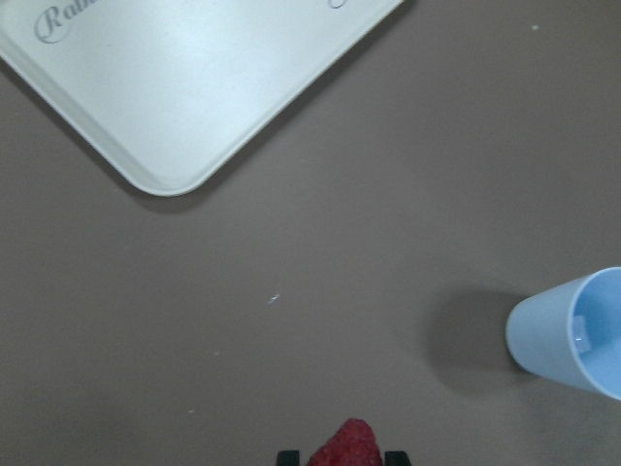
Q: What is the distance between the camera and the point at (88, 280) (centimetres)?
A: ~30.4 centimeters
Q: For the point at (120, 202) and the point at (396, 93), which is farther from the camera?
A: the point at (396, 93)
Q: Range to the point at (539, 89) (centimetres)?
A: ~41.4 centimeters
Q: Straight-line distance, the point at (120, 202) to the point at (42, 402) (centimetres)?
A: ~13.8 centimeters
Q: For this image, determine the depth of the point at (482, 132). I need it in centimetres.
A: ~39.0 centimeters
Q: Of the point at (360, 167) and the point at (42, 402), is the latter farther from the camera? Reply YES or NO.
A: NO
